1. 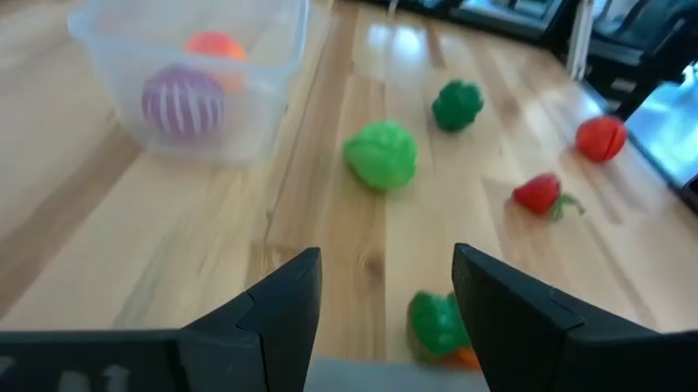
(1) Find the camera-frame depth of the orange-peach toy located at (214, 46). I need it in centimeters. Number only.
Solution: 28.5
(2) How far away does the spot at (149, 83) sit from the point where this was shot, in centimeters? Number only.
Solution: 19.8
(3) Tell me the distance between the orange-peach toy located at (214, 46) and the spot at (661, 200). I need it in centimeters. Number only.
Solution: 45.6
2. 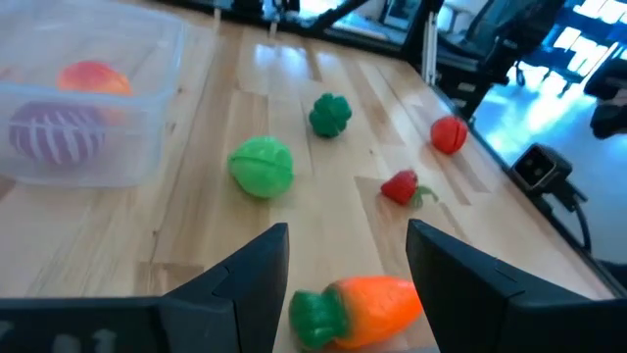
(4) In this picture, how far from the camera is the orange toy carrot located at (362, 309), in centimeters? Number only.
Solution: 17.8
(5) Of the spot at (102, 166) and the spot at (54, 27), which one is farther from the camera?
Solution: spot at (54, 27)
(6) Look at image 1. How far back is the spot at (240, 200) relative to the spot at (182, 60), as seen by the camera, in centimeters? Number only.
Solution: 5.3
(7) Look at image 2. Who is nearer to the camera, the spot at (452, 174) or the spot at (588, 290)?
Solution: spot at (588, 290)
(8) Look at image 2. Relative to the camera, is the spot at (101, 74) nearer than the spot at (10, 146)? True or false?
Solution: False
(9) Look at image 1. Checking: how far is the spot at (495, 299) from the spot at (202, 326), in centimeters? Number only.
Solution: 6.1
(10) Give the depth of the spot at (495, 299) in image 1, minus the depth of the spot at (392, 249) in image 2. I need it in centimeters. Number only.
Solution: -18.9
